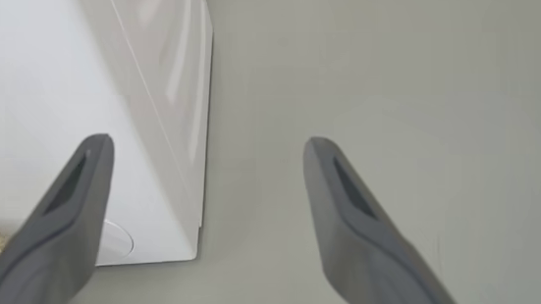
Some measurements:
farther target (pixel 108,122, pixel 402,169) - pixel 402,169
pixel 432,92 ↔ pixel 191,140 distance - 0.303 meters
nearest pick (pixel 509,224, pixel 432,92) - pixel 509,224
